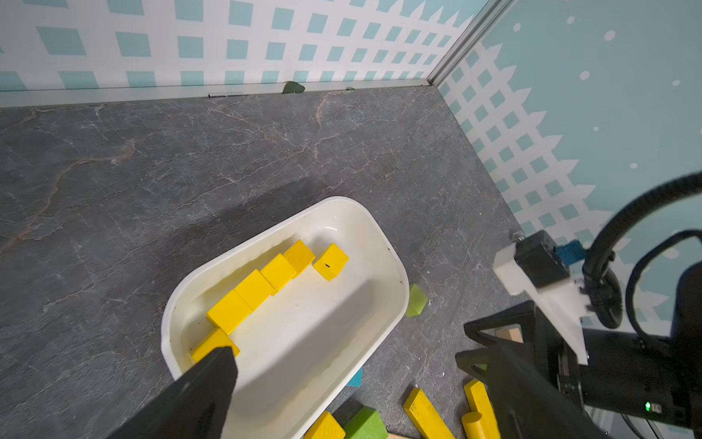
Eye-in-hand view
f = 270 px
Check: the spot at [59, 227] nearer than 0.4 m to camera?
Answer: Yes
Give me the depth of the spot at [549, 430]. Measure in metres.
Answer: 0.066 m
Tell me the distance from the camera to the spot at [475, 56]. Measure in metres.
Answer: 0.647 m
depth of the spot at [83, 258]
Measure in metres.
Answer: 0.258 m
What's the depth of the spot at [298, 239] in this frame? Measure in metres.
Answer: 0.354 m
